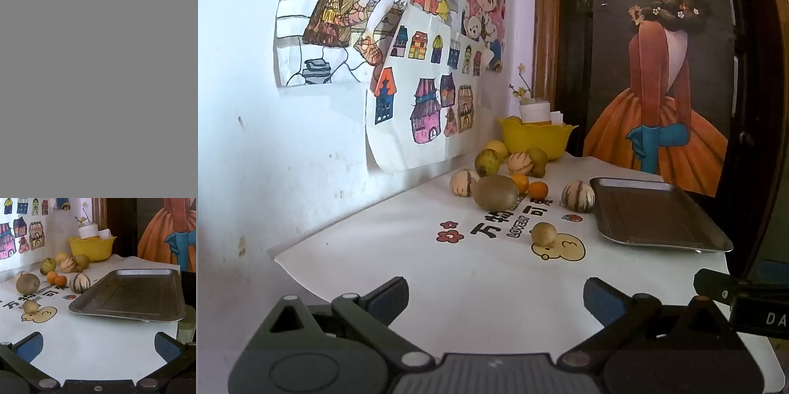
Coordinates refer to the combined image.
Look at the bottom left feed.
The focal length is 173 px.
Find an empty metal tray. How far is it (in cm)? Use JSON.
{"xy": [134, 294], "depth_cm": 37.6}
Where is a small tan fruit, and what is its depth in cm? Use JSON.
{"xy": [30, 307], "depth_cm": 29.9}
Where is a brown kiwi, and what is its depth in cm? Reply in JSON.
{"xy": [28, 283], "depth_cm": 37.8}
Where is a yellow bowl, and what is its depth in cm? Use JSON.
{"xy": [91, 248], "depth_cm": 65.0}
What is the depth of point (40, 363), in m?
0.190
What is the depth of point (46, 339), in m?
0.238
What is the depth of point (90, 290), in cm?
38.4
